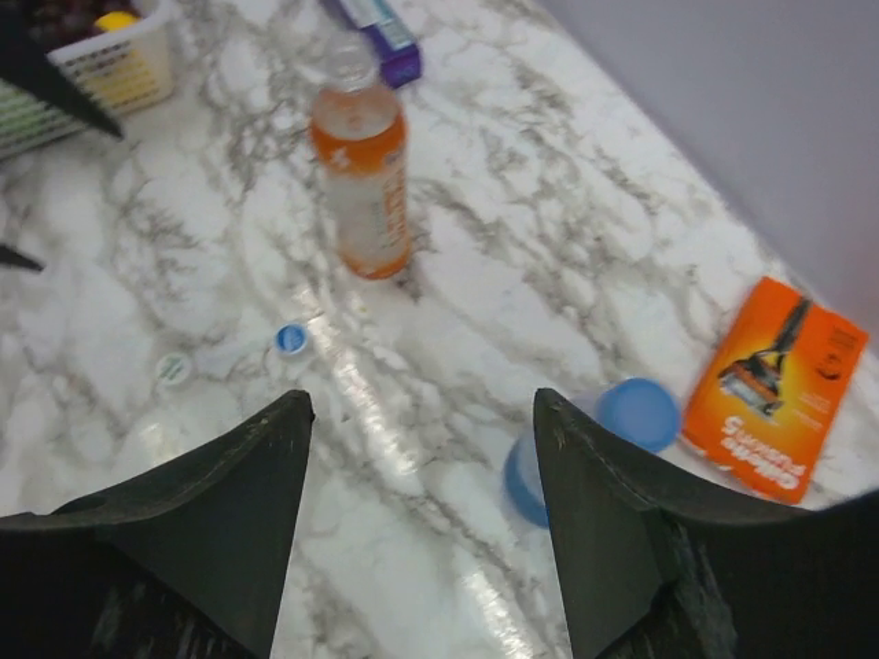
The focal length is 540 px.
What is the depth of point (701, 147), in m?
0.55
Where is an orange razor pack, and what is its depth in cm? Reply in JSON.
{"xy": [761, 411], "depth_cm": 43.0}
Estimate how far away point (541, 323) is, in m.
0.48
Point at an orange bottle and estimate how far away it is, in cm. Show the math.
Position in the image: (359, 124)
Endpoints: (322, 165), (405, 145)
Size in the image = sqrt((405 - 322)^2 + (165 - 145)^2) = 85 px
True size ≈ 5.6 cm
Depth = focal length * true size / size in the image = 540 * 5.6 / 85 = 35.6 cm
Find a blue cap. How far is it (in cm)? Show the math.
Position in the image: (636, 411)
Endpoints: (605, 393), (677, 429)
Size in the image = sqrt((677 - 605)^2 + (429 - 393)^2) = 80 px
True size ≈ 3.1 cm
Depth = focal length * true size / size in the image = 540 * 3.1 / 80 = 20.9 cm
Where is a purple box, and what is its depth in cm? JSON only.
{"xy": [389, 28], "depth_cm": 56.7}
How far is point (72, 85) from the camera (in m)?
0.28
